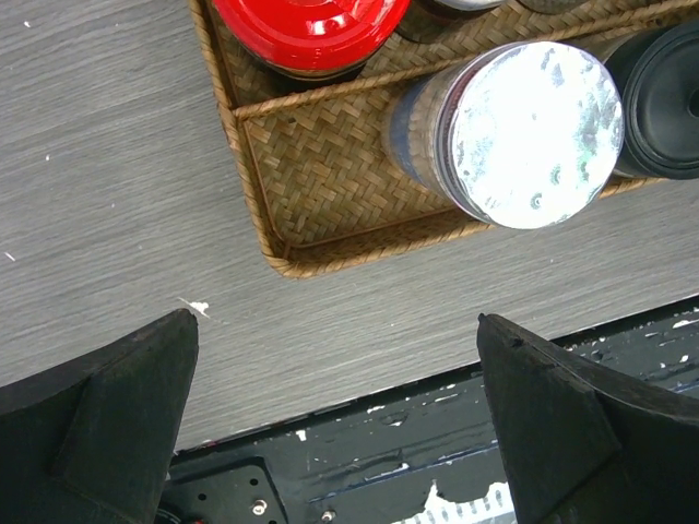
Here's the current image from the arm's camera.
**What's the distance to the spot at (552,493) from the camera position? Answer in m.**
0.097 meters

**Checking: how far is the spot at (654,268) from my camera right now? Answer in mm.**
324 millimeters

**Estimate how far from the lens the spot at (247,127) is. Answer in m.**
0.280 meters

